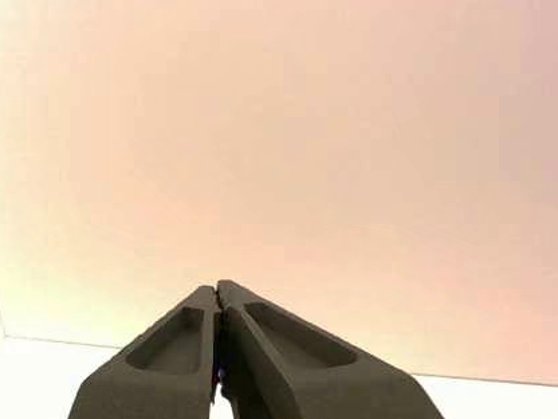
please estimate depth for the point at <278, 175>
Its depth is about 68.9 cm.
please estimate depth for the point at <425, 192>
Its depth is about 64.1 cm.
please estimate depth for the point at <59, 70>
Its depth is about 74.0 cm.
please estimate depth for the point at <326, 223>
Its depth is about 69.1 cm.
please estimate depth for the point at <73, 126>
Its depth is about 76.4 cm.
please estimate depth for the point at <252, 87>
Its depth is about 66.1 cm.
